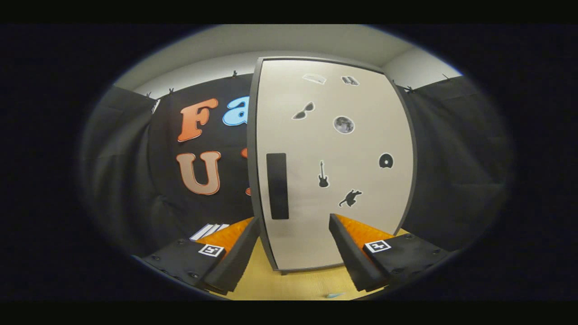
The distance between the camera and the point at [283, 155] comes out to 26 cm.
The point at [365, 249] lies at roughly 8 cm from the camera.
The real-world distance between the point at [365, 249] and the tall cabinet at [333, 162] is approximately 21 cm.
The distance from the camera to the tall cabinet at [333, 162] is 27 cm.
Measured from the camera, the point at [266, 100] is 26 cm away.
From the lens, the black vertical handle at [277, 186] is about 27 cm away.
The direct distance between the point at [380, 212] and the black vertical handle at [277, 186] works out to 26 cm.
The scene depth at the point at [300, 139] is 26 cm.
